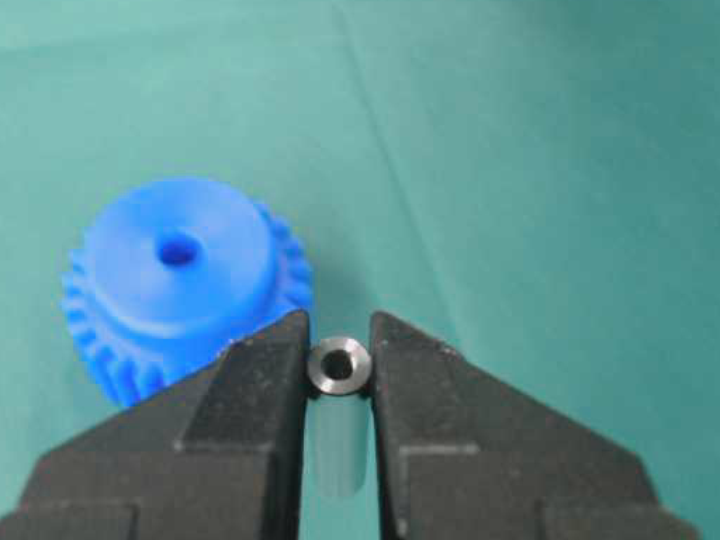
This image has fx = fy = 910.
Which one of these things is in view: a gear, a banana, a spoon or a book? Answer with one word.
Gear
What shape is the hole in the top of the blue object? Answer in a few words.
Round, like a circle
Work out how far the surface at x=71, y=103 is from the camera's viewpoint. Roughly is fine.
~38 centimetres.
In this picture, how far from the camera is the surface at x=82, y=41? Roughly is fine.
~40 centimetres.
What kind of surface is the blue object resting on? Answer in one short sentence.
It is resting on a flat, green surface with a faint crease or seam.
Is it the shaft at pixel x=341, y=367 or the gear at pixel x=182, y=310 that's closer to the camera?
The shaft.
